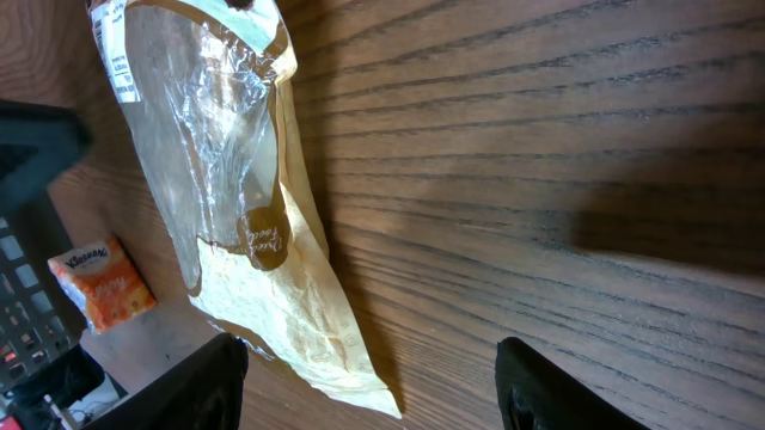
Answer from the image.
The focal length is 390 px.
[request] In mm, how far is the orange packet from the fingertips along x, y and z, given camera axes x right, y down, z forward? Positive values mean it lies in that axis's positive direction from the fingertips.
[reply] (-236, 26, 233)
